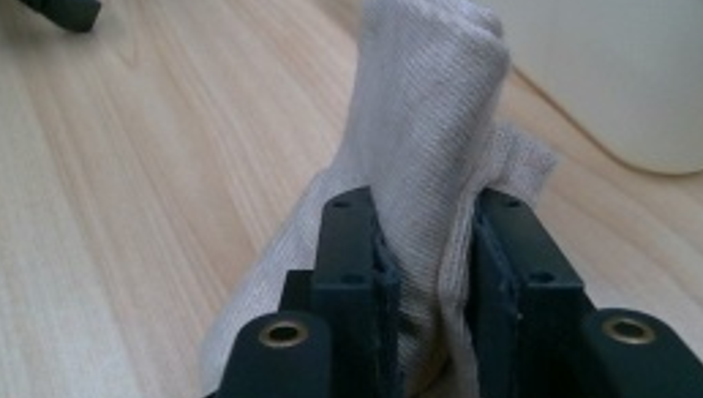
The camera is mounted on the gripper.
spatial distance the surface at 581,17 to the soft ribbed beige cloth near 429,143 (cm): 11
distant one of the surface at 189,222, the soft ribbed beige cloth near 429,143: surface at 189,222
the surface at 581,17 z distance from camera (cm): 17
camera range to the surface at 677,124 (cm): 17
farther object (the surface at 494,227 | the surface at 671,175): surface at 671,175
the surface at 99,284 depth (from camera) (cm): 19
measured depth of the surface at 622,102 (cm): 18
